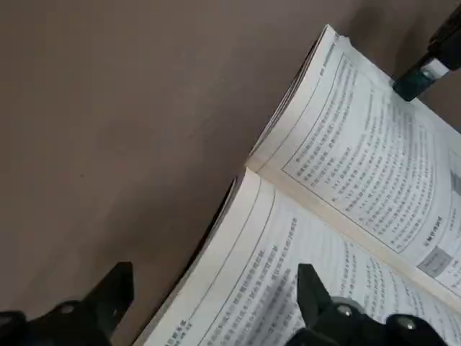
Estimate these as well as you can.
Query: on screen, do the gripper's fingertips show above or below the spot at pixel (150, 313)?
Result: above
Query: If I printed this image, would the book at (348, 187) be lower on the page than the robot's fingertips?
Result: no
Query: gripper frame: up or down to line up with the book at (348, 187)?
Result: up
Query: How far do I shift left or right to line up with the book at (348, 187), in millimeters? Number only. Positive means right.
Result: 92
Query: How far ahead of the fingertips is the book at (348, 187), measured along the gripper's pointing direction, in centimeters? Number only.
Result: 5.4
